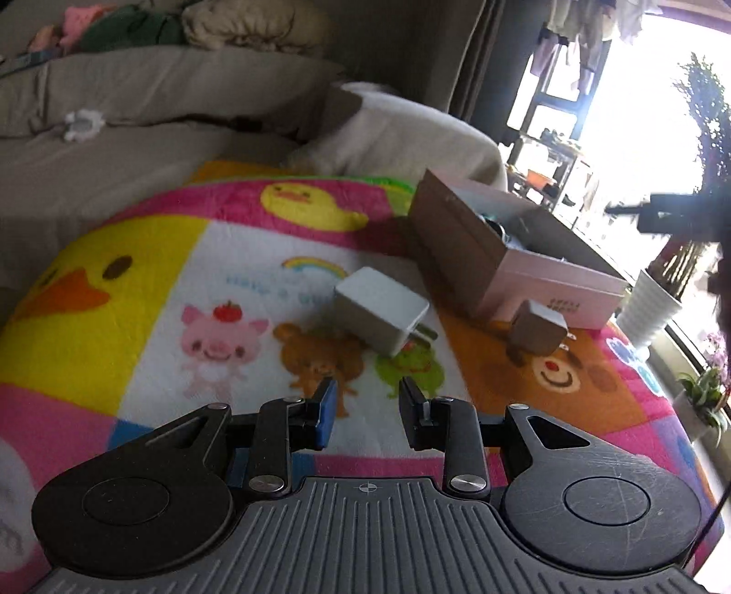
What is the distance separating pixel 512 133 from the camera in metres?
2.444

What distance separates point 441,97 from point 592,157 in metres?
1.876

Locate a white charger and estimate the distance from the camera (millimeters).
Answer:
(381, 310), 208 millimeters

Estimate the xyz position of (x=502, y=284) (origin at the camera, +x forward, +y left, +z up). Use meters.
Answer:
(0.252, -0.107, 0.013)

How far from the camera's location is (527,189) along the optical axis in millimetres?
2538

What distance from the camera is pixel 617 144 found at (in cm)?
180.4

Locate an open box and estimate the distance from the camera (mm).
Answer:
(462, 247), 291 mm

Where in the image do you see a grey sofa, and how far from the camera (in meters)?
(113, 136), 0.637 meters

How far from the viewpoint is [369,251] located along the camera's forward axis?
315 millimetres

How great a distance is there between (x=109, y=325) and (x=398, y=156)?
44.9cm

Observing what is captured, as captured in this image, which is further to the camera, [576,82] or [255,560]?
[576,82]

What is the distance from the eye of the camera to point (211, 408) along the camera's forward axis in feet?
0.291

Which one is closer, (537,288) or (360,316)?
(360,316)

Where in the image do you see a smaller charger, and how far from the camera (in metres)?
(539, 332), 0.247 metres

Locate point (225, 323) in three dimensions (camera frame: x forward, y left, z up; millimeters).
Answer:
(193, 84, -13)

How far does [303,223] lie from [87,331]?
22.4 cm

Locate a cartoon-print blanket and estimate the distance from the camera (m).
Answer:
[150, 256], 0.218 m

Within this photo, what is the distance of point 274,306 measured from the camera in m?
0.218

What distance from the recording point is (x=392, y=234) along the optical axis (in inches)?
14.22

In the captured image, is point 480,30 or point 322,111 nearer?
point 480,30

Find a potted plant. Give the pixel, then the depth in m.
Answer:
(654,305), 1.203 m

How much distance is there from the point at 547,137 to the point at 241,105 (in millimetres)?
2129

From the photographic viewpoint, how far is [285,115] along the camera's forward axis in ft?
2.974
